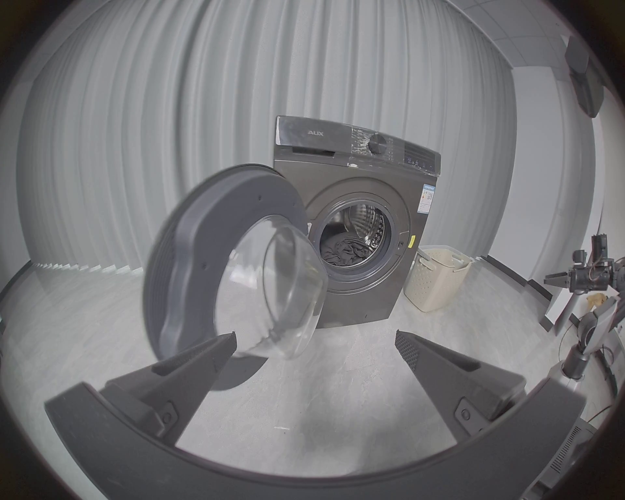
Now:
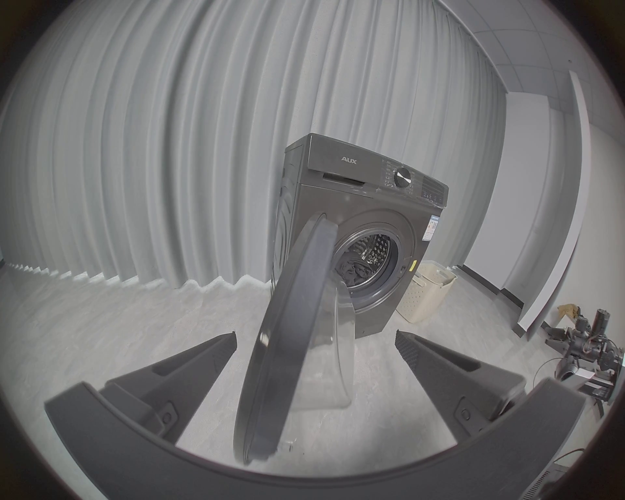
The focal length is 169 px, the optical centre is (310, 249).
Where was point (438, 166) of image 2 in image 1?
[445, 146]
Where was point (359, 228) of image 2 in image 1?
[340, 199]
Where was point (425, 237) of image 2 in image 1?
[420, 209]
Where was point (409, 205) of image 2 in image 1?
[392, 173]
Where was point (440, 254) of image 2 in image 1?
[460, 242]
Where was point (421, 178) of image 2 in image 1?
[401, 144]
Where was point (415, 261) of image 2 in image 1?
[414, 236]
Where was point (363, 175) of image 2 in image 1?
[332, 145]
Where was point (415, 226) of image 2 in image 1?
[406, 196]
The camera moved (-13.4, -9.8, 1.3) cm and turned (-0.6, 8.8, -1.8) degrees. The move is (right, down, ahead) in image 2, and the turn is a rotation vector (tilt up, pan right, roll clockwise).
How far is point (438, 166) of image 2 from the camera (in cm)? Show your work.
Match in image 1: (445, 146)
Lens distortion: too large to triangulate
Depth ≈ 109.8 cm
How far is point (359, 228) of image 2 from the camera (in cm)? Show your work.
Match in image 1: (340, 199)
Lens distortion: small
With the camera's turn undone = (340, 199) rotated by (0.6, -8.8, 1.8) degrees = (315, 198)
Parallax in x = 315 − 359 = -44 px
Pixels from centre = 315 − 310 = 5 px
Depth = (focal length × move right − pixels from centre × move ahead) ÷ parallax = (169 × (-13.4) − 5 × 1.3) ÷ (-44) = (-2264.6 − 6.5) ÷ (-44) = -2271.1 ÷ (-44) = 51.6 cm
